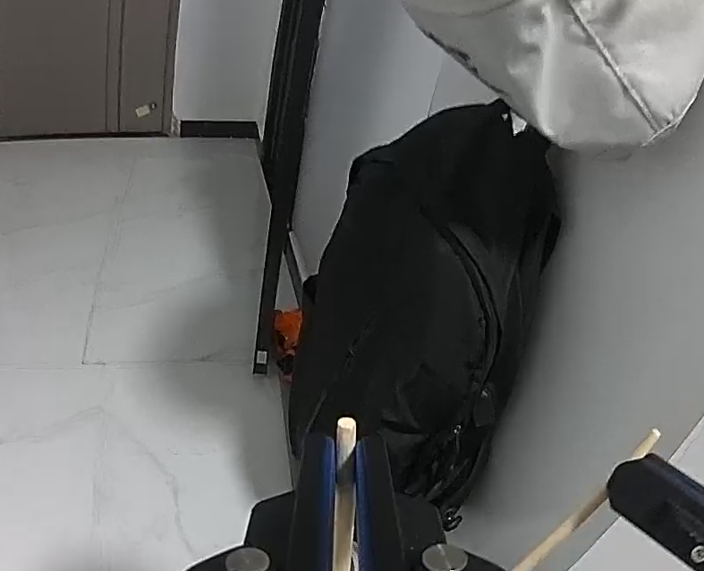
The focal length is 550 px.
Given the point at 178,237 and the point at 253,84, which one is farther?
the point at 253,84

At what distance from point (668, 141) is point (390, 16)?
0.642m

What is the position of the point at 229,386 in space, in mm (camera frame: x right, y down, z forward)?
(-267, 219, 1171)

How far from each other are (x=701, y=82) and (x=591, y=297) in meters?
0.200

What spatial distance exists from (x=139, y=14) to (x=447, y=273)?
2127 millimetres

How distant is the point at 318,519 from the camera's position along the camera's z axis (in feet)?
0.276

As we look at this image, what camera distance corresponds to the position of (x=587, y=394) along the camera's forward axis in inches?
16.39

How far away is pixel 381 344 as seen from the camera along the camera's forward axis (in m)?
0.470

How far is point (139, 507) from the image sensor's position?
88.5cm

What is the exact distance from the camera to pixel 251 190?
1.968 meters

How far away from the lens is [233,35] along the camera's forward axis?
84.06 inches

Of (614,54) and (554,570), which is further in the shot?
(554,570)

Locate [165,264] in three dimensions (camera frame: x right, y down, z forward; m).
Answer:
(-0.530, -0.062, 1.507)

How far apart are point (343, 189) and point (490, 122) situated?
0.669 meters

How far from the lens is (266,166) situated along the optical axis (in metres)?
2.103

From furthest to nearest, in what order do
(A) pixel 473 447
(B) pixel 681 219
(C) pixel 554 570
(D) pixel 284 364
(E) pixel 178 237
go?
(E) pixel 178 237
(D) pixel 284 364
(A) pixel 473 447
(C) pixel 554 570
(B) pixel 681 219

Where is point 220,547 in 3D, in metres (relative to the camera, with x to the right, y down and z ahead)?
(-0.226, 0.448, 0.854)

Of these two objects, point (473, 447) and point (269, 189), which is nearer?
point (473, 447)

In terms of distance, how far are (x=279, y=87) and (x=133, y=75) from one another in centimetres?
66.0

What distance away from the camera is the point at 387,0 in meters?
0.855

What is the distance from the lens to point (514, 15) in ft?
0.813

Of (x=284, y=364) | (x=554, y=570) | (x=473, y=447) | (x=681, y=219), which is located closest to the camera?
(x=681, y=219)

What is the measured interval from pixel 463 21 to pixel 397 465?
38.3 centimetres
